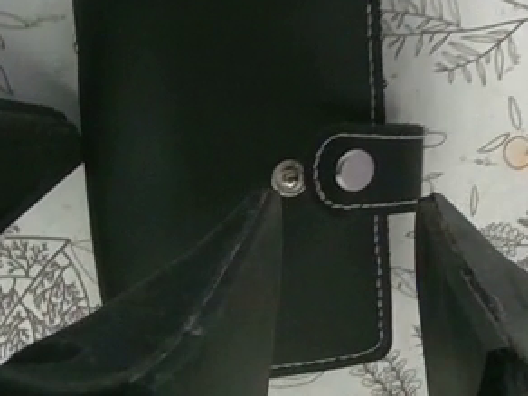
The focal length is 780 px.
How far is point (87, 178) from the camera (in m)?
0.198
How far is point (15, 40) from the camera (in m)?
0.200
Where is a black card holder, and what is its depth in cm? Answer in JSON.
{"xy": [228, 56], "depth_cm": 18.8}
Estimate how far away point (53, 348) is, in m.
0.077
